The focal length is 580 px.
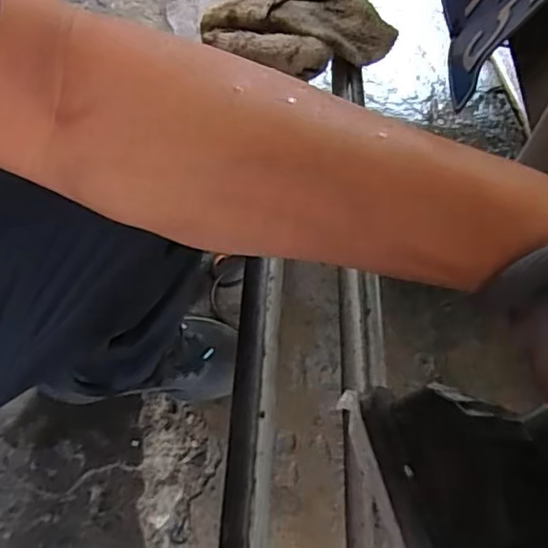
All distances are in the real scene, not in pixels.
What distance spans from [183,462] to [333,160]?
0.651 m

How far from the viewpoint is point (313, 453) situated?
2.711ft

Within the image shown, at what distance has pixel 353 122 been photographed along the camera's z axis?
0.231 meters

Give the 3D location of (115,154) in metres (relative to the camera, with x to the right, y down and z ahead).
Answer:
(-0.070, -0.054, 0.252)

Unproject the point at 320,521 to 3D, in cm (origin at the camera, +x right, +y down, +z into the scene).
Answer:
(5.6, 29.7, 79.9)

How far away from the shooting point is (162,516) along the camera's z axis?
756mm

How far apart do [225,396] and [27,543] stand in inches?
10.98

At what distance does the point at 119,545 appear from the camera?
0.740m

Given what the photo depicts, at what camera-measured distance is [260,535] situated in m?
0.385

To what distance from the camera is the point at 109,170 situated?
256 millimetres

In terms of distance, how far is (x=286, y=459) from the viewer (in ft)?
2.707

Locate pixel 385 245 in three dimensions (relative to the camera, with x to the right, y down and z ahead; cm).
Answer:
(4.3, -1.3, 23.2)

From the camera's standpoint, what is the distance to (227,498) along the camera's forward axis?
0.392m

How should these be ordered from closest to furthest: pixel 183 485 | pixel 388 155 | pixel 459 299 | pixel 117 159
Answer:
pixel 388 155 < pixel 117 159 < pixel 183 485 < pixel 459 299

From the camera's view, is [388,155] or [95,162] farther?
[95,162]

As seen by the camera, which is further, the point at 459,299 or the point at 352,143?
the point at 459,299

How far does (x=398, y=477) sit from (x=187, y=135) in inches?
6.38

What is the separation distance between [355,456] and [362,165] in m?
0.239

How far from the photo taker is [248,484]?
393 millimetres

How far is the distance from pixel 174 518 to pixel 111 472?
94 mm

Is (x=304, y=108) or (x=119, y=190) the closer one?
(x=304, y=108)

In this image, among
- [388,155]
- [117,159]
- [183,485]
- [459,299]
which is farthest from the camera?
[459,299]

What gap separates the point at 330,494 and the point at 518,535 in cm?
60.3
